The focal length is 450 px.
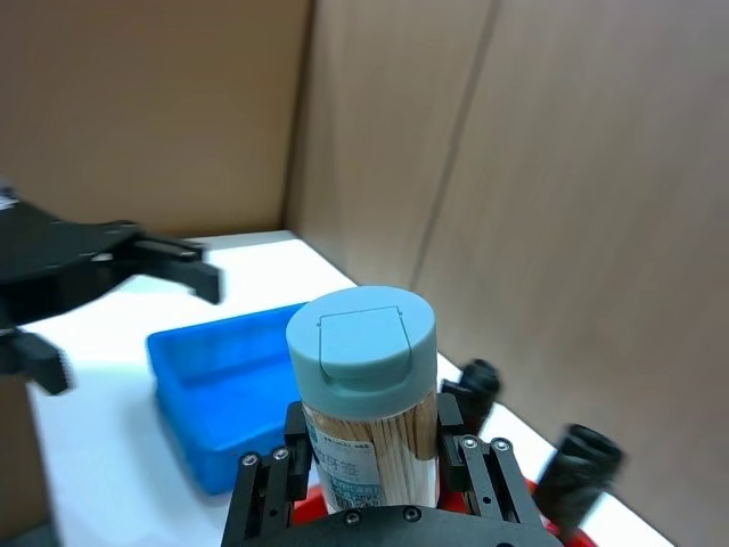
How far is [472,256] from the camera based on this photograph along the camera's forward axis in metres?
0.62

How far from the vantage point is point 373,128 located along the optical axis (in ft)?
2.39

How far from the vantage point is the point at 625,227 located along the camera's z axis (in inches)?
18.21

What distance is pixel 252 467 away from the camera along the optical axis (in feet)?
0.45

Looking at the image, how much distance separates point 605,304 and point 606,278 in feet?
0.10

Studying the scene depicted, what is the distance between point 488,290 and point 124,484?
1.534ft

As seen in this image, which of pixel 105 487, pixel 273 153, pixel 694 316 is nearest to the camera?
pixel 105 487

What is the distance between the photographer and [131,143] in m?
0.71

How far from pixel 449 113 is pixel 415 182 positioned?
0.371 feet

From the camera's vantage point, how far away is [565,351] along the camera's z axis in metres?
0.53

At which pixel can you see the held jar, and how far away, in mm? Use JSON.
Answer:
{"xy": [365, 389], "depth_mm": 120}

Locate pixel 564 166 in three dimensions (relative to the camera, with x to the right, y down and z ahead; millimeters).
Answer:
(227, -121, 503)

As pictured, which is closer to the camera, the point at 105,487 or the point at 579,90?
the point at 105,487

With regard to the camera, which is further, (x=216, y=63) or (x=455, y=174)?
(x=216, y=63)

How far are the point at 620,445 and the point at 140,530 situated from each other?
0.49m

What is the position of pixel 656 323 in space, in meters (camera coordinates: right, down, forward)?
(0.299, 0.050, 0.453)

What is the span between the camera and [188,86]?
2.384 feet

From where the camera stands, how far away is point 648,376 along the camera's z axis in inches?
18.34
